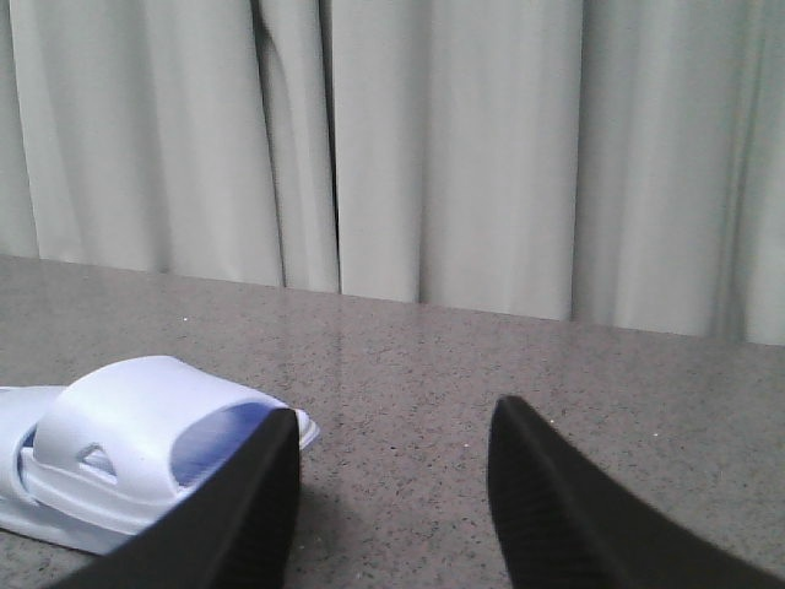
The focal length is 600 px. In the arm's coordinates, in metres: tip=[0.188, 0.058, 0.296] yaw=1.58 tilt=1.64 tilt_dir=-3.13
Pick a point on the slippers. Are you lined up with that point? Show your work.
Slippers: pixel (117, 443)
Where the gripper would land if lowered straight down: below the picture
Gap right in the picture ≈ -0.127 m
Gap up in the picture ≈ 0.139 m
Picture right, in the arm's axes = (cos(yaw), sin(yaw)) = (cos(1.58), sin(1.58)) = (-0.009, 1.000)
Picture up, in the arm's axes = (-sin(yaw), cos(yaw)) = (-1.000, -0.009)
Move = gap right × picture right + gap up × picture up = -0.127 × (-0.009, 1.000) + 0.139 × (-1.000, -0.009) = (-0.138, -0.128) m
New position = tip + move = (0.188, 0.058) + (-0.138, -0.128) = (0.050, -0.070) m
Length of the move = √((-0.138)² + (-0.128)²) = 0.188 m
Lined up (within 0.02 m)? 0.188 ≥ 0.02, so no
